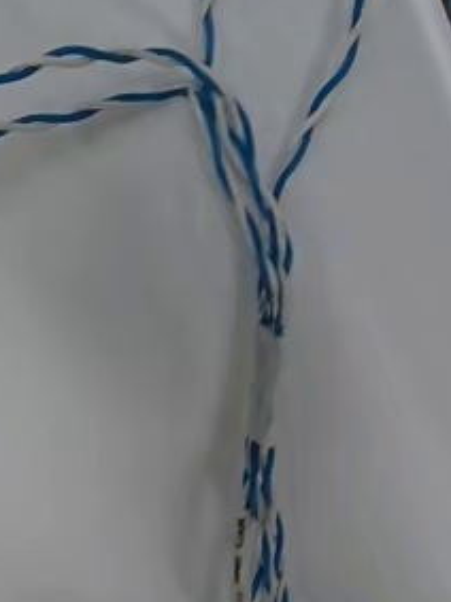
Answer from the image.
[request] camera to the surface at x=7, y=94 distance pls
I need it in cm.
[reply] about 12.2 cm
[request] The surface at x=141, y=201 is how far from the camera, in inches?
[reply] about 5.1 in
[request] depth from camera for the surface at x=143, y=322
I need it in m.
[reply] about 0.136 m
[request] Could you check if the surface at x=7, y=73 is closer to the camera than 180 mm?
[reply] yep
